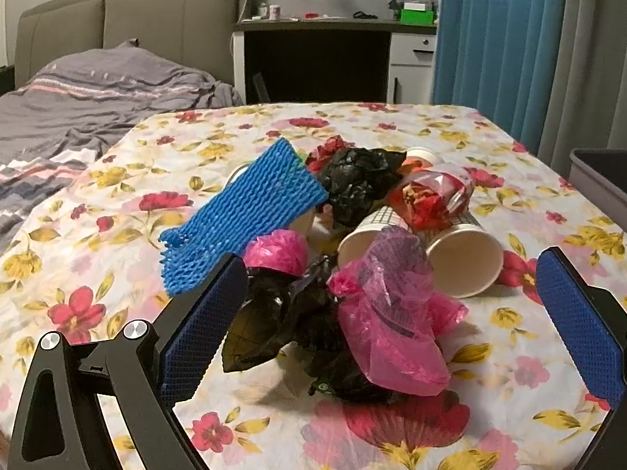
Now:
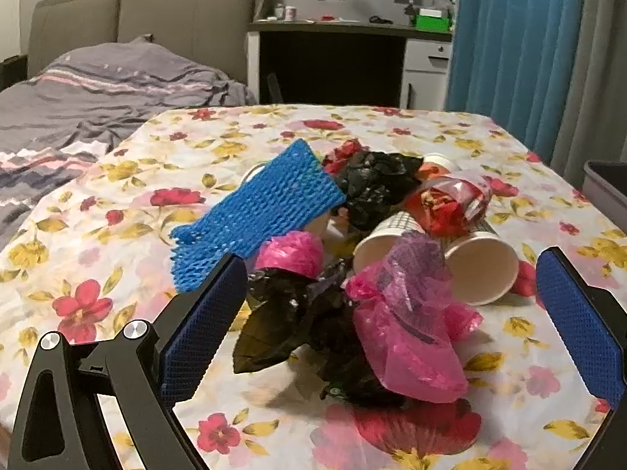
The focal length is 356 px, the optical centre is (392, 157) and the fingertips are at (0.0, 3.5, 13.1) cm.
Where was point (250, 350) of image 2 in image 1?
[238, 349]
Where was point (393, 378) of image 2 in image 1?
[377, 373]
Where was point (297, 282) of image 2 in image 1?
[280, 280]
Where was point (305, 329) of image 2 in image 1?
[289, 327]
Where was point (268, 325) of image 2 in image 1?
[254, 324]
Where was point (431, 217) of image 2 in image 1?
[412, 211]
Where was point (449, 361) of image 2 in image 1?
[431, 354]
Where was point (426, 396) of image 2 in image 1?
[410, 389]
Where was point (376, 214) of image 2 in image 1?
[360, 210]
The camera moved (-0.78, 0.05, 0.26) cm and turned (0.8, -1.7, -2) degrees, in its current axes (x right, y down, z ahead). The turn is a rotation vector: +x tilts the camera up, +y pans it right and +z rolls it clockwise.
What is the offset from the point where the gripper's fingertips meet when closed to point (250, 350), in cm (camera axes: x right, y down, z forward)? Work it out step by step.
Same point in image 1: (238, 349)
Lens distortion: too large to triangulate
Estimated depth ≈ 17.3 cm
Right of the camera ≈ -8.3 cm
Down from the camera ≈ 11.3 cm
Offset = (right, down, depth) - fingertips = (-8.3, 11.3, 17.3) - (0.0, 3.5, 13.1) = (-8.3, 7.8, 4.2) cm
Between the fingers? no
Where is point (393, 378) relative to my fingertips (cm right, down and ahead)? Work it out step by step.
Same point in image 1: (377, 373)
Lens distortion: too large to triangulate
Estimated depth ≈ 16.7 cm
Right of the camera ≈ 0.0 cm
Down from the camera ≈ 12.1 cm
Offset = (right, down, depth) - fingertips = (0.0, 12.1, 16.7) - (0.0, 3.5, 13.1) = (0.0, 8.6, 3.6) cm
Between the fingers? no
